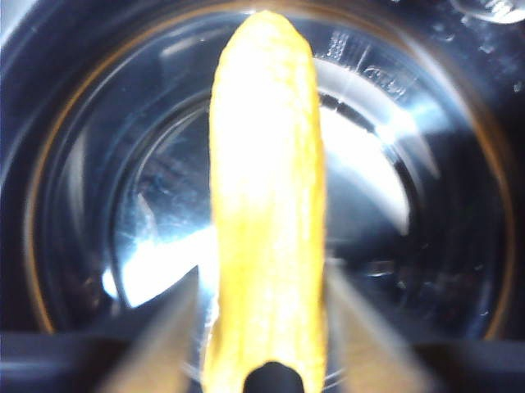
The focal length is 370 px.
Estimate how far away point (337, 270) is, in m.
0.112
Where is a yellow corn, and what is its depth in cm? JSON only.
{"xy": [267, 188], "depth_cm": 10.5}
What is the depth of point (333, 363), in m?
0.107
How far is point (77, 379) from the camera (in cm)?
6.9
